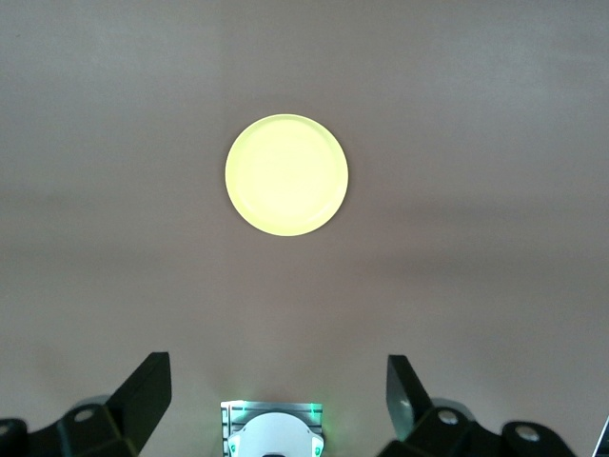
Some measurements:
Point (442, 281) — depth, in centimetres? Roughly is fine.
~63 centimetres.

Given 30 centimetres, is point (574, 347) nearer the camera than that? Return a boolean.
False

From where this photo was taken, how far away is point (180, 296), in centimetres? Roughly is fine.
~63 centimetres.

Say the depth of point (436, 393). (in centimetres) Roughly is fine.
~70 centimetres.

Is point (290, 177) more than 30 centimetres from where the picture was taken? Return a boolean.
True

